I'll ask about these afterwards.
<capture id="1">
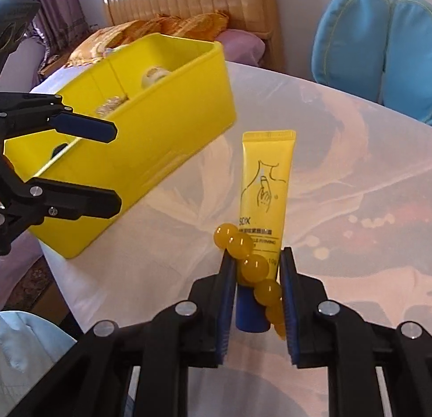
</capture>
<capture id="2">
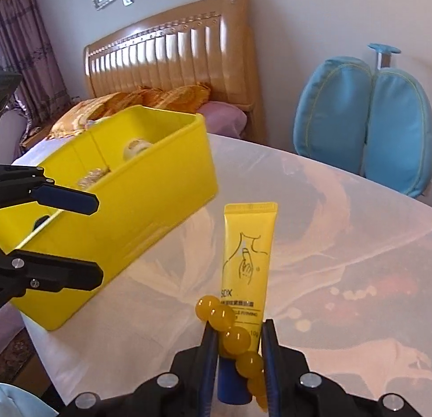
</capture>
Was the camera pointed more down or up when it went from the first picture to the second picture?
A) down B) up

B

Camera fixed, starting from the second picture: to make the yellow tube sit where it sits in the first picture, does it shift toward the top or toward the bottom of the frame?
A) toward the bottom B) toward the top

B

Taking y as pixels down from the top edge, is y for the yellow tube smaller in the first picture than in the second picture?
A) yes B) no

A

